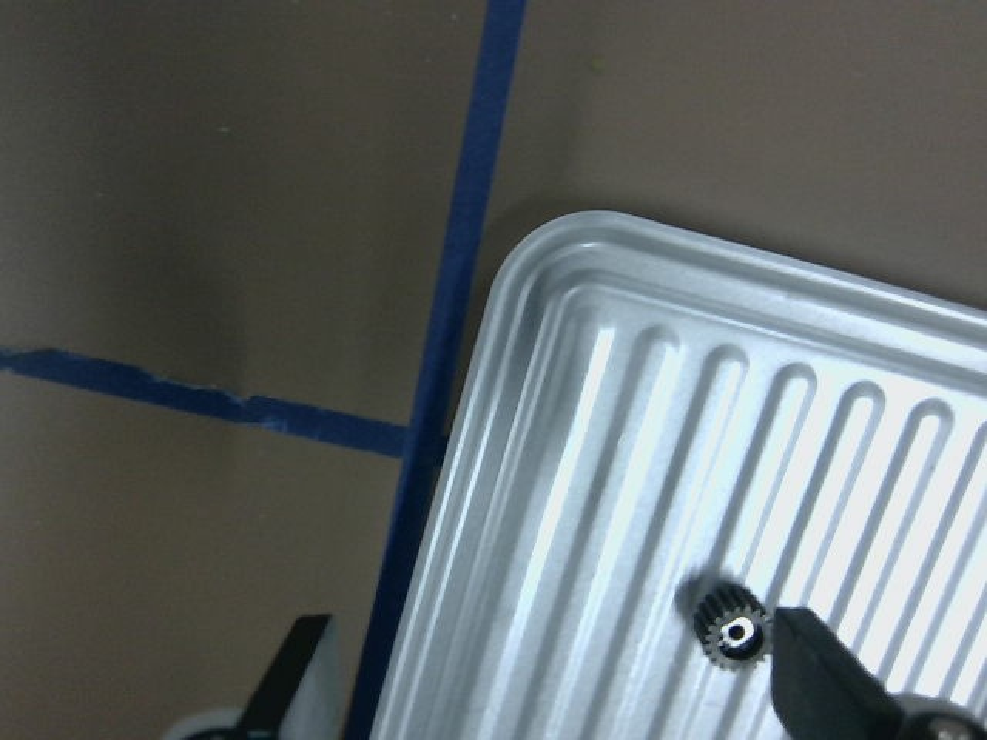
How much jaw opening does the bearing gear require in m?
approx. 0.021 m
depth of the ribbed metal tray
(Unit: m)
approx. 0.203 m
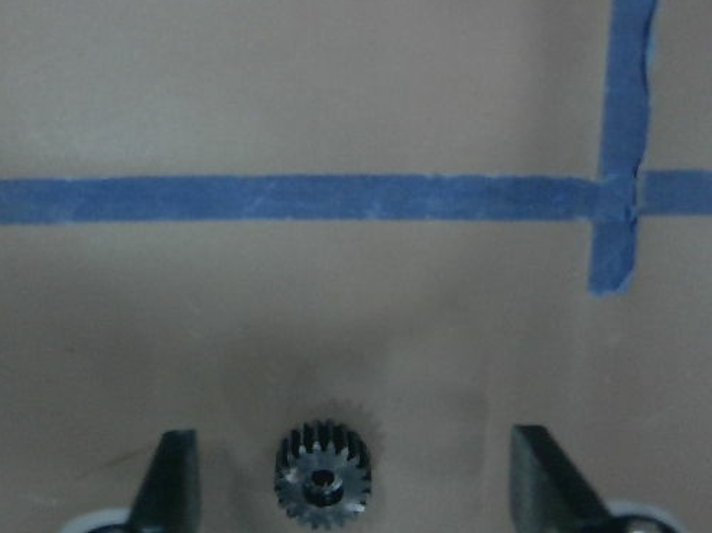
depth of the bearing gear
(Unit: m)
approx. 0.154 m
